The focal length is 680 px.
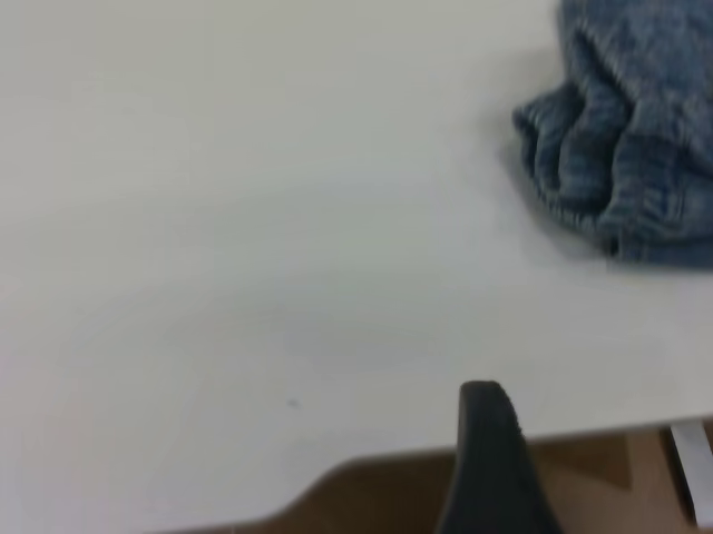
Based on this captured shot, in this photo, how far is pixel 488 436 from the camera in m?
0.10

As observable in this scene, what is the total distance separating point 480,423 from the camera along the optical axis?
0.11m

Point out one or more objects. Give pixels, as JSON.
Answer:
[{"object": "waistband", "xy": [624, 167]}]

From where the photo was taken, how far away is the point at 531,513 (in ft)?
0.28

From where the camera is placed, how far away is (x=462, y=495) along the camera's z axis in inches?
3.51
